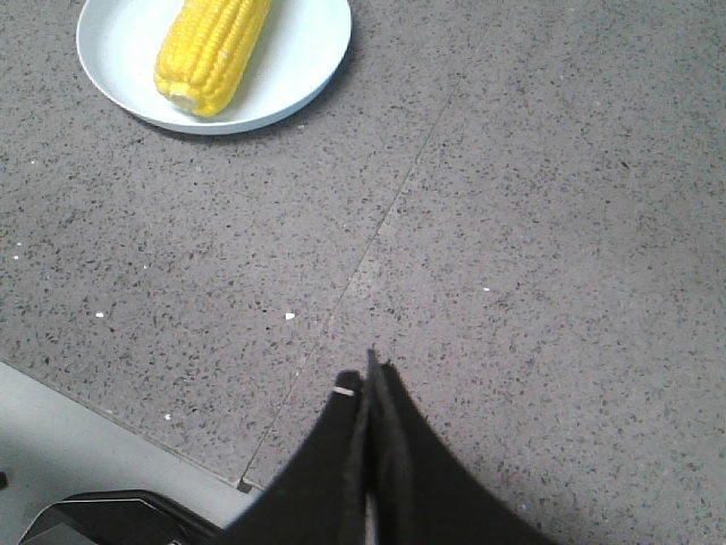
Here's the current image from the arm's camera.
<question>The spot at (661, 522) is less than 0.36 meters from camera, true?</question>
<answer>yes</answer>
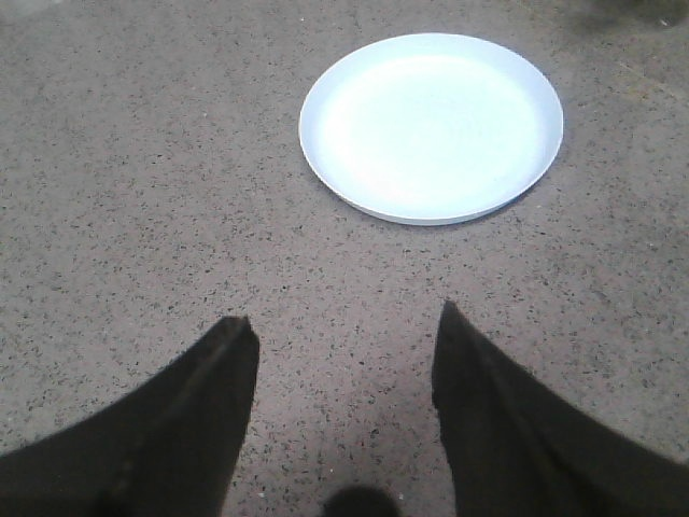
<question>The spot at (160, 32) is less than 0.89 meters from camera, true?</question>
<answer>yes</answer>
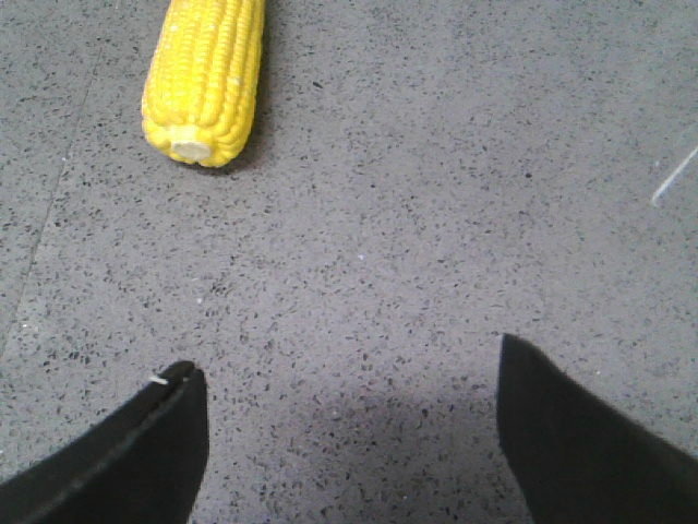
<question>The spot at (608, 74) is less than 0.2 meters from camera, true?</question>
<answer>no</answer>
